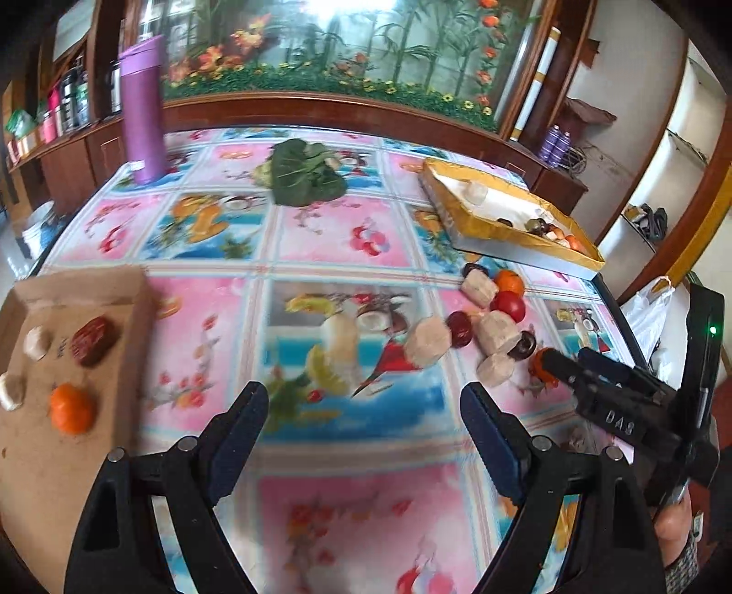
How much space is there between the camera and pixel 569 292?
31.1cm

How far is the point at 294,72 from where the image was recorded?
2.726 feet

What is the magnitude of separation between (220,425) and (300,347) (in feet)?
0.362

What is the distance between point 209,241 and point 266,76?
108.8 centimetres

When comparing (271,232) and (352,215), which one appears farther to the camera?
(352,215)

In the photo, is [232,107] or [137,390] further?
[232,107]

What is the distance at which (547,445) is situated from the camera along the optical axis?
2.60 inches

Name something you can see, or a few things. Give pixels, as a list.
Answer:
- red date (93,341)
- purple bottle (142,109)
- cardboard tray (114,292)

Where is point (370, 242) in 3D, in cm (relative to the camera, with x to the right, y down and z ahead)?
(0.5, -6.4, 27.2)

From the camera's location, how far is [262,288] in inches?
8.29

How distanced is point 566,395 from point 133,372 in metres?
0.340

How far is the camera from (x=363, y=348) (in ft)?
0.644

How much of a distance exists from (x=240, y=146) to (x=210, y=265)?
27.7 cm

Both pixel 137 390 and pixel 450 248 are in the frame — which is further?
pixel 450 248

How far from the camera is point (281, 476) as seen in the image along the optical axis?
0.132 meters

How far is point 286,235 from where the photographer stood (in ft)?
0.840

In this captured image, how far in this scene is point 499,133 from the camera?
107.7 centimetres

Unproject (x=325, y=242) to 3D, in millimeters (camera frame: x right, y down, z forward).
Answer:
(-37, -62, 259)
